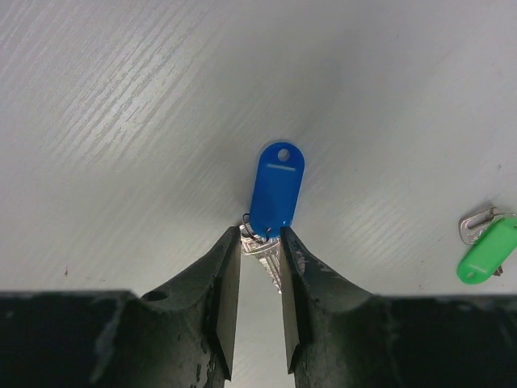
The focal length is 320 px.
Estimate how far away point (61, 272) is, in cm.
15.5
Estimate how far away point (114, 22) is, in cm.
12.2
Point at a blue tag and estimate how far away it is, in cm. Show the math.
Location: (280, 163)
Edges: (267, 237), (286, 142)
Span in pixels = sqrt((286 - 267)^2 + (237 - 142)^2) = 97 px
Actual span ≈ 4.8 cm
Distance = focal length * actual span / span in pixels = 320 * 4.8 / 97 = 15.8 cm
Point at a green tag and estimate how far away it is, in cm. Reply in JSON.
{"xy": [496, 244], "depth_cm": 17.7}
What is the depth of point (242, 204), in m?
0.16
